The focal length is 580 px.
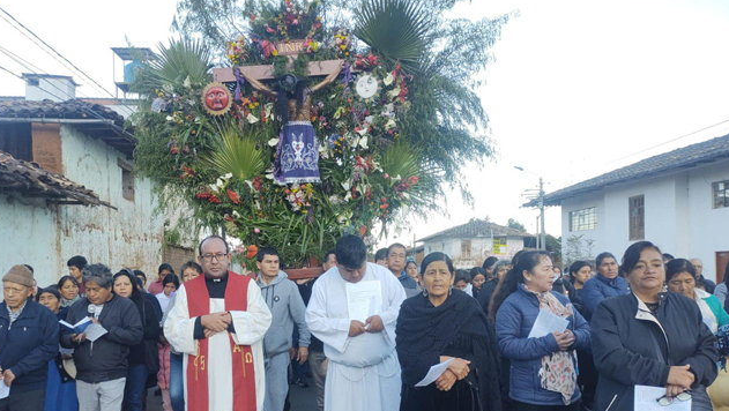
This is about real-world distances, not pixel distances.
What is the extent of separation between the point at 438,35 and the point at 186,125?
4.49 m

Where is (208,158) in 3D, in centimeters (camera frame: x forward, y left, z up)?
(771, 206, 62)

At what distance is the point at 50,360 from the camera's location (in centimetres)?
504

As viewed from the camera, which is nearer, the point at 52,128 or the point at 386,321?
the point at 386,321

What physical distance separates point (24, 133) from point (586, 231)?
22.7 m

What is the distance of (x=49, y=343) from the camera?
4.83m

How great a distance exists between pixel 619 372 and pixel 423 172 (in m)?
5.44

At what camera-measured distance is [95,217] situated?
485 inches

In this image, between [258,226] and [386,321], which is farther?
[258,226]

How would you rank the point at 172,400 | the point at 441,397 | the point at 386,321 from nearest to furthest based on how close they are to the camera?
the point at 441,397 → the point at 386,321 → the point at 172,400

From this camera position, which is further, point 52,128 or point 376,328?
point 52,128

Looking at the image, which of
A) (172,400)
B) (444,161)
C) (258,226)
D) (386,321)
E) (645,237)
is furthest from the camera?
(645,237)

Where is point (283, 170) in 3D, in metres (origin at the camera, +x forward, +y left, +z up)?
(7.62, 1.06, 0.46)

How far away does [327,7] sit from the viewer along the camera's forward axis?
30.1 ft

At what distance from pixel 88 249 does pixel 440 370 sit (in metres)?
10.3

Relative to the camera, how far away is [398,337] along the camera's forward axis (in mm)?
3922

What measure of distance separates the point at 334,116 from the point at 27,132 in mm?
6933

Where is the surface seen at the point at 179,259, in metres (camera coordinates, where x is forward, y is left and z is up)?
(18.48, 5.85, -1.70)

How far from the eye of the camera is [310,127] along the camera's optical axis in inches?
306

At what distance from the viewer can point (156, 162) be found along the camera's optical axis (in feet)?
25.8

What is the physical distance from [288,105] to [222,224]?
72.2 inches

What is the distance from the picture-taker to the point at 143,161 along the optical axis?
795 centimetres

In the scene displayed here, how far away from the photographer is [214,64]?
29.6ft
